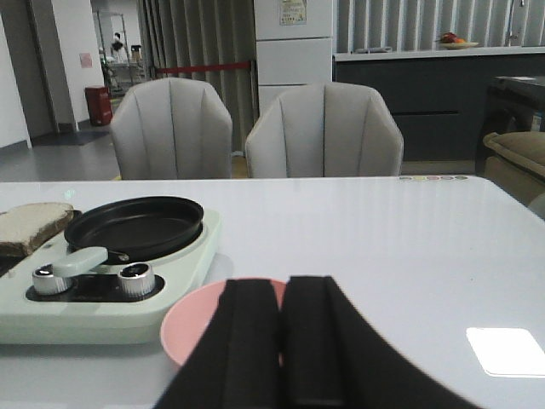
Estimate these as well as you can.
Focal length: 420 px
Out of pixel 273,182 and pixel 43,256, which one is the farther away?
Pixel 273,182.
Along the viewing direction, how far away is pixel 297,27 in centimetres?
296.8 cm.
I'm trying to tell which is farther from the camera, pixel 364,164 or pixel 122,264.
Pixel 364,164.
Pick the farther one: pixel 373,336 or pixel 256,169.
Pixel 256,169.
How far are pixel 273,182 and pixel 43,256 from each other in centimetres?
49.5 cm.
